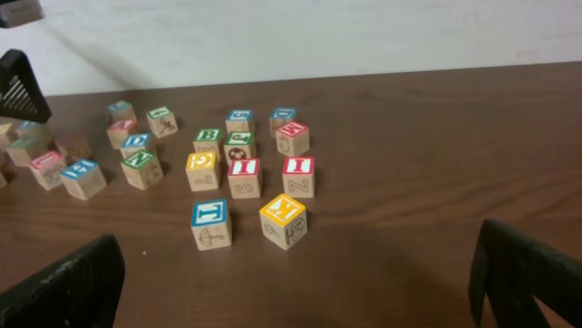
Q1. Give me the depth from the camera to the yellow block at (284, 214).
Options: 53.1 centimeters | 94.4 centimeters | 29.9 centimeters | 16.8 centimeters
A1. 29.9 centimeters

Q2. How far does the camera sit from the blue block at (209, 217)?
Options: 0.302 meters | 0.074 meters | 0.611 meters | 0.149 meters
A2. 0.302 meters

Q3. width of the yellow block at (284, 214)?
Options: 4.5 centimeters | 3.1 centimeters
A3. 4.5 centimeters

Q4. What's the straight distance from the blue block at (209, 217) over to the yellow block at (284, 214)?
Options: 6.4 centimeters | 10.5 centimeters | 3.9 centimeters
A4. 6.4 centimeters

